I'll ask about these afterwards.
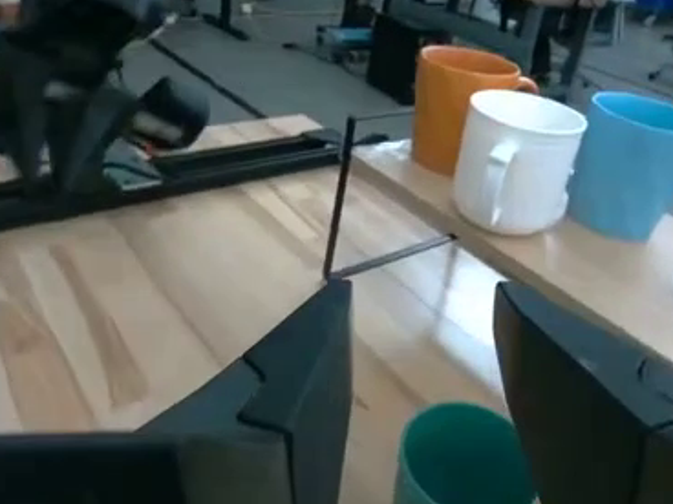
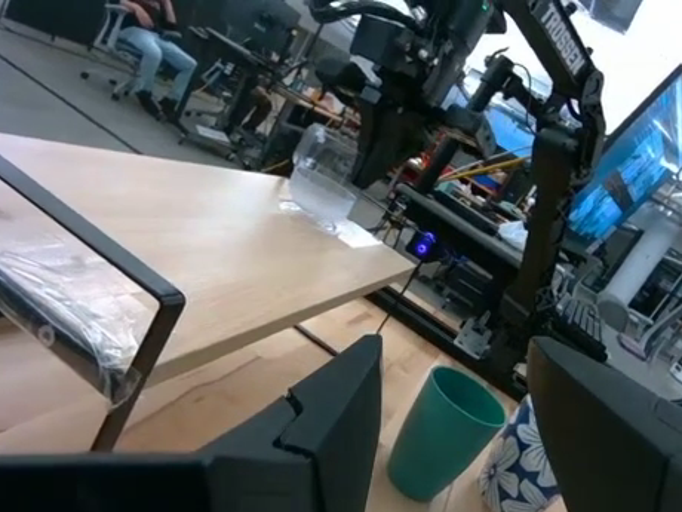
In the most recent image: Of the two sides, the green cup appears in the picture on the right.
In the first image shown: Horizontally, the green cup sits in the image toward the right.
